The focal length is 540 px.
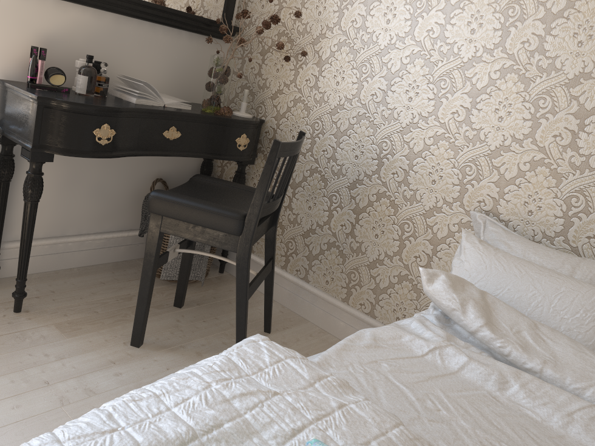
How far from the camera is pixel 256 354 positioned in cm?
106

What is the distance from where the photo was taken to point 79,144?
187 centimetres

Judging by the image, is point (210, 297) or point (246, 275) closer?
point (246, 275)

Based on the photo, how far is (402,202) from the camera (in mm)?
2151

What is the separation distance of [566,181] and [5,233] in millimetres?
2146

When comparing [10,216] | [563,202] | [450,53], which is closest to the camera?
[563,202]

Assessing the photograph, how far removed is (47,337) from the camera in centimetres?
194

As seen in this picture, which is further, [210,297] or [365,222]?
[210,297]

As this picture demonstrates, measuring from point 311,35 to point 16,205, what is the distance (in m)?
1.46

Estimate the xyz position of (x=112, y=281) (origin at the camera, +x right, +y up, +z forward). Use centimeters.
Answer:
(-84, -26, 246)

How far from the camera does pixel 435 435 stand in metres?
1.04

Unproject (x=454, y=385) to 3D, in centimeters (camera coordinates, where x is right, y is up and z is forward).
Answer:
(35, -36, 123)

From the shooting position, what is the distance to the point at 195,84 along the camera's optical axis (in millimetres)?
2654

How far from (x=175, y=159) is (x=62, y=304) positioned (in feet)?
2.97

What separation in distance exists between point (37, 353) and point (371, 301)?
4.14 feet

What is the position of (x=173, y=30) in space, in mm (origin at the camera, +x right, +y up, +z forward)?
(-587, 906, 2453)

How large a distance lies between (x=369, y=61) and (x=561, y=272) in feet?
3.66

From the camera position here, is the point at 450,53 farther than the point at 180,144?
No

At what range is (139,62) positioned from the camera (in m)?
2.39

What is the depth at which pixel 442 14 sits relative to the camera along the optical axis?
1.97 meters

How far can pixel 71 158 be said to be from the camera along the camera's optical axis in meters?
2.31

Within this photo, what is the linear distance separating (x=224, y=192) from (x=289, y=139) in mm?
564

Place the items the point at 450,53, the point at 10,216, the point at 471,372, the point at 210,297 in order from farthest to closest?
1. the point at 210,297
2. the point at 10,216
3. the point at 450,53
4. the point at 471,372
